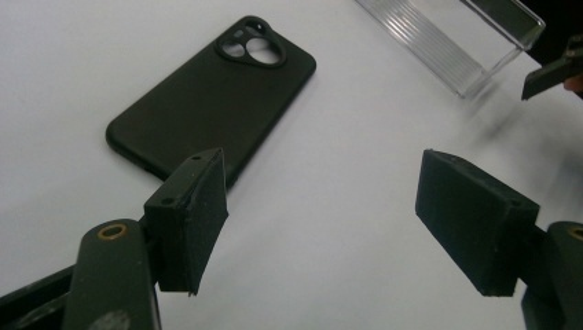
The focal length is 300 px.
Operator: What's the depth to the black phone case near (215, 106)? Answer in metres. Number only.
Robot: 0.200
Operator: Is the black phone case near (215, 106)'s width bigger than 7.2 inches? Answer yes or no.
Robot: No
